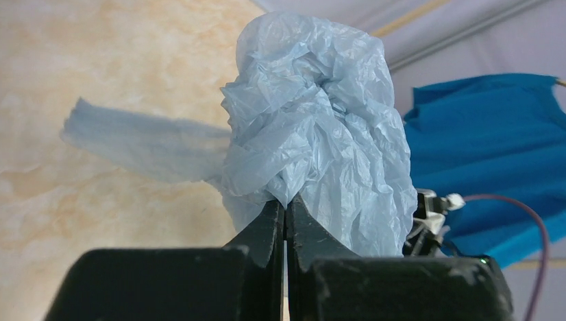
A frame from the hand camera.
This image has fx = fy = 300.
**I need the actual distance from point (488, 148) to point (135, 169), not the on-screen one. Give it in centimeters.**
62.7 cm.

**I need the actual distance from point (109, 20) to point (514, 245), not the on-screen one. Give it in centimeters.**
66.5 cm.

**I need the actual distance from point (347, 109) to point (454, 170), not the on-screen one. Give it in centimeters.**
50.3 cm.

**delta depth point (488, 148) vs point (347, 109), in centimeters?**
42.1 cm.

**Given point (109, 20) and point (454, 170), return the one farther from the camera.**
Point (454, 170).

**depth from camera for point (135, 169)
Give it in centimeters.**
35.1 cm.

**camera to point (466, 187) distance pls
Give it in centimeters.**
53.9 cm.

